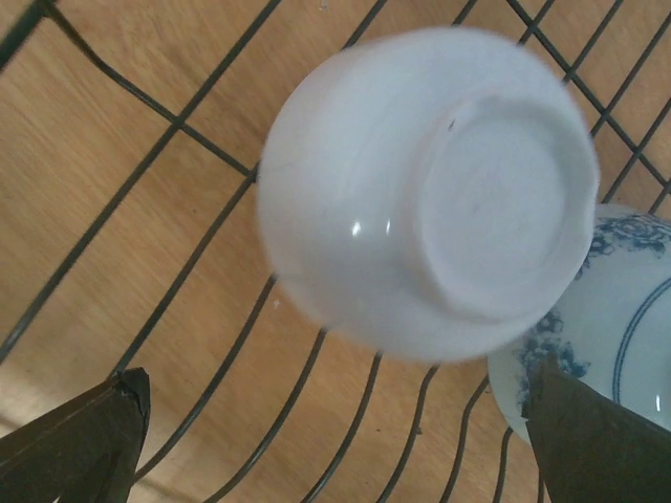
The white bowl at (430, 173) measures 9.5 centimetres across.
Checking the white bowl at (430, 173) against the blue-and-white patterned bowl at (606, 330), the one with less depth is the white bowl.
Measured in 3D, the distance from the white bowl at (430, 173) to the blue-and-white patterned bowl at (606, 330) is 10.1 centimetres.
